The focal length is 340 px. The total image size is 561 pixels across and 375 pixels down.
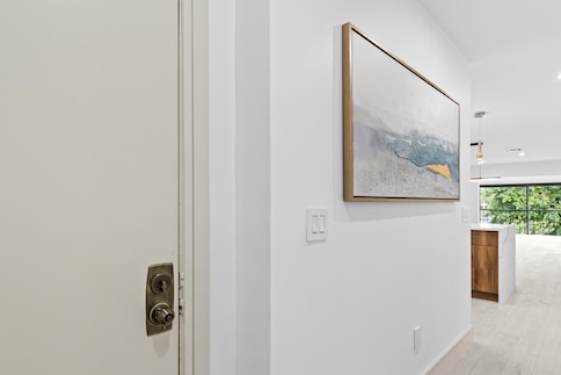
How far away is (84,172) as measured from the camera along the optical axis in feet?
2.76

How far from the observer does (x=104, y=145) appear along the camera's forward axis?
88 centimetres

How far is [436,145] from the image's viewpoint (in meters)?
2.06

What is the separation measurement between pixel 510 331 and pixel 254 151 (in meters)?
3.20

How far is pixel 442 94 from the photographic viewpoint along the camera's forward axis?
218 centimetres

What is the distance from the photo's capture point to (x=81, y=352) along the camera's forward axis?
820 millimetres

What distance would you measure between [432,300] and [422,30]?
1.66 m

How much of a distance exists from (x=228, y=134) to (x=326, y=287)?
0.66 meters

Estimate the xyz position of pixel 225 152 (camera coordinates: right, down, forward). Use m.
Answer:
(-0.17, -0.11, 1.13)

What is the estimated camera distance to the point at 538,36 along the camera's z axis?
7.82 feet

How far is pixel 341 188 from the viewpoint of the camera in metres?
1.36

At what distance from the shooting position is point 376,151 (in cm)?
151

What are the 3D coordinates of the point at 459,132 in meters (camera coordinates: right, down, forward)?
(1.33, -0.40, 2.45)

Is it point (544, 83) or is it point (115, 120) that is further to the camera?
point (544, 83)

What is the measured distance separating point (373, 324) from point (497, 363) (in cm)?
155

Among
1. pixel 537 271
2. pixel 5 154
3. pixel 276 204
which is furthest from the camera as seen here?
pixel 537 271

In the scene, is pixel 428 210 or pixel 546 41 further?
pixel 546 41

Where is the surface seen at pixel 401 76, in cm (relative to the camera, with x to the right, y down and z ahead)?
(62, -56, 173)

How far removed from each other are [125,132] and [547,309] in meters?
4.54

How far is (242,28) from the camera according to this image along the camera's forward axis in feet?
3.81

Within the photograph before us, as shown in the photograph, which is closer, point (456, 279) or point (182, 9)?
point (182, 9)

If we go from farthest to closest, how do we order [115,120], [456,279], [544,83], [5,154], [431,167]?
[544,83]
[456,279]
[431,167]
[115,120]
[5,154]

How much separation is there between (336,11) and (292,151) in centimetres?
65
